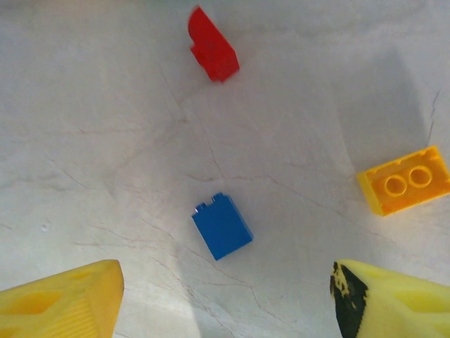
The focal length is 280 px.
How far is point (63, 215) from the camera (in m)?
0.25
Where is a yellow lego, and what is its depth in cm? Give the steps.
Location: (411, 179)
Opposite edges: (397, 160), (413, 205)
Span in the image = sqrt((413 - 397)^2 + (205 - 160)^2) = 48 px
Actual span ≈ 3.1 cm
Distance from the camera = focal length * actual span / span in the image = 280 * 3.1 / 48 = 18.1 cm
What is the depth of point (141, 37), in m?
0.25
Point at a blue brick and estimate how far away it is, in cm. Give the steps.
Location: (226, 232)
Opposite edges: (209, 205), (235, 250)
Span in the image = sqrt((235 - 209)^2 + (250 - 205)^2) = 52 px
Actual span ≈ 3.8 cm
Distance from the camera = focal length * actual span / span in the image = 280 * 3.8 / 52 = 20.5 cm
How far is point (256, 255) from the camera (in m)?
0.21
